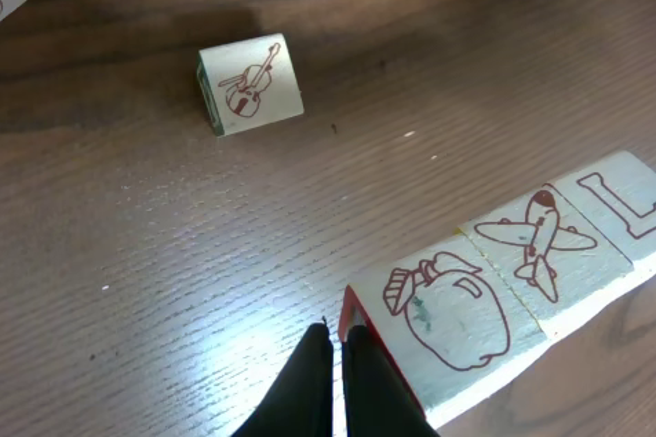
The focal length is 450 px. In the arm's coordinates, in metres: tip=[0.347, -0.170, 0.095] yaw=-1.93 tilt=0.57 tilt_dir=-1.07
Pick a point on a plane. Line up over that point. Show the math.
Plane: pixel (536, 235)
Going straight down, the gripper lands at: (244, 259)
Error right in the picture ≈ 0.046 m
Error up in the picture ≈ 0.024 m
Picture right, in the arm's axes = (cos(yaw), sin(yaw)) = (cos(-1.93), sin(-1.93)) = (-0.352, -0.936)
Picture up, in the arm's axes = (-sin(yaw), cos(yaw)) = (0.936, -0.352)
Move = error right × picture right + error up × picture up = 0.046 × (-0.352, -0.936) + 0.024 × (0.936, -0.352) = (0.006, -0.052) m
Target = tip + move = (0.347, -0.170) + (0.006, -0.052) = (0.353, -0.222) m
Distance to move = √(0.006² + (-0.052)²) = 0.052 m
Lined up before the move (within 0.02 m)? 0.052 ≥ 0.02, so no
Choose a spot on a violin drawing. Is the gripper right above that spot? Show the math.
Violin drawing: pixel (248, 84)
Going straight down, the gripper lands at: (244, 259)
Error right in the picture ≈ -0.004 m
Error up in the picture ≈ 0.068 m
Picture right, in the arm's axes = (cos(yaw), sin(yaw)) = (cos(-1.93), sin(-1.93)) = (-0.352, -0.936)
Picture up, in the arm's axes = (-sin(yaw), cos(yaw)) = (0.936, -0.352)
Move = error right × picture right + error up × picture up = -0.004 × (-0.352, -0.936) + 0.068 × (0.936, -0.352) = (0.065, -0.020) m
Target = tip + move = (0.347, -0.170) + (0.065, -0.020) = (0.412, -0.190) m
Distance to move = √(0.065² + (-0.020)²) = 0.068 m
Lined up (within 0.02 m)? 0.068 ≥ 0.02, so no
